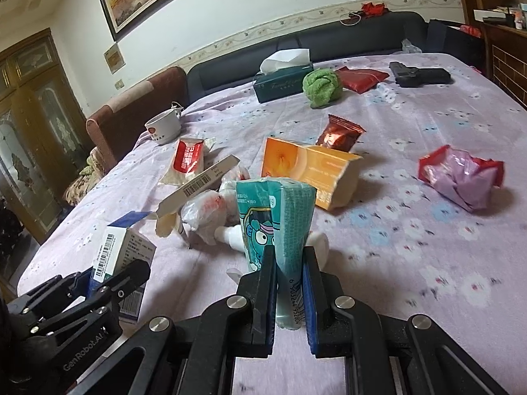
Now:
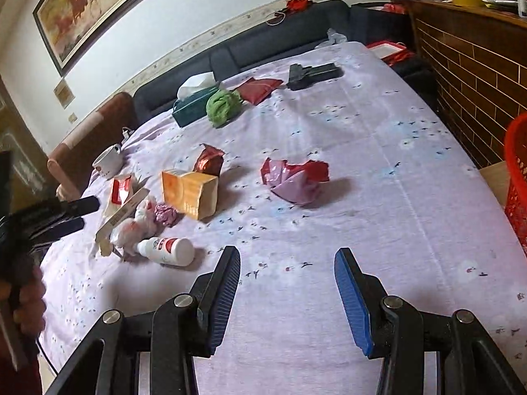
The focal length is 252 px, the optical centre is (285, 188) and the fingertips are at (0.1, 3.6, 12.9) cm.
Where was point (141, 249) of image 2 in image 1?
[233, 238]
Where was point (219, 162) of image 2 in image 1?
[353, 140]
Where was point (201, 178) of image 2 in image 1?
[340, 155]
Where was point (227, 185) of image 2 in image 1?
[358, 172]
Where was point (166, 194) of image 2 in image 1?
[268, 167]
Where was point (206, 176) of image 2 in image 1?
[343, 153]
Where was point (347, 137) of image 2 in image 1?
[490, 146]
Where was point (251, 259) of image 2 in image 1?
[424, 271]
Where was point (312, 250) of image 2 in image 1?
[498, 266]
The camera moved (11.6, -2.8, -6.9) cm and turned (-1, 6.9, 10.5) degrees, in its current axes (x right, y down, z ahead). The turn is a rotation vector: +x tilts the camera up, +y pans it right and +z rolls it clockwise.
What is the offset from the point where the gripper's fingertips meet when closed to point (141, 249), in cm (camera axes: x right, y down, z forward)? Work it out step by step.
Same point in image 1: (233, 238)
Lens distortion: too large to triangulate
Depth ≈ 26.1 cm
Right of the camera ≈ -17.3 cm
Down from the camera ≈ 7.4 cm
From the fingertips = (right, down, depth) - fingertips = (-17.3, 7.4, 26.1) - (0.1, 3.6, 12.9) = (-17.4, 3.8, 13.2) cm
Between the fingers? no
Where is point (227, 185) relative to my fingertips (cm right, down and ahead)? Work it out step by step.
Same point in image 1: (358, 172)
Lens distortion: small
With the camera's turn undone = (358, 172) rotated by (1, -6.9, -10.5) degrees = (322, 158)
Shift in x = 322 - 227 = 95 px
Pixels from centre = 322 - 285 = 37 px
Depth = (focal length · move right - pixels from centre · move ahead) / shift = (252 · 11.6 - 37 · (-6.9)) / 95 = (2923.2 - (-255.3)) / 95 = 3178.5 / 95 = 33.5 cm
Right of the camera ≈ -7.9 cm
Down from the camera ≈ -0.4 cm
From the fingertips = (right, down, depth) - fingertips = (-7.9, -0.4, 33.5) - (0.1, 3.6, 12.9) = (-8.0, -4.0, 20.6) cm
Between the fingers? no
